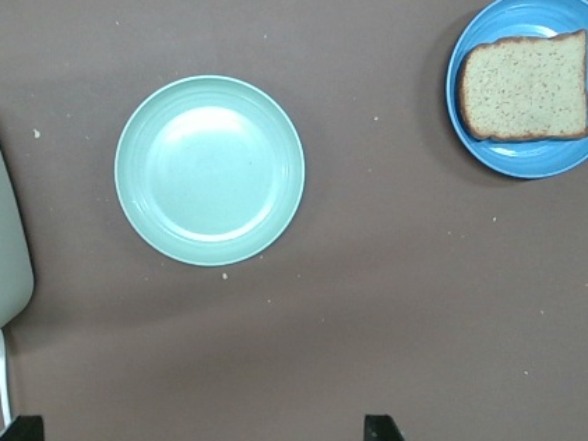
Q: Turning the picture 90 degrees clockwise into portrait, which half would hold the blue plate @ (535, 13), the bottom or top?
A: bottom
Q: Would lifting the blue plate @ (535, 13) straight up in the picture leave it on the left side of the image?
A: no
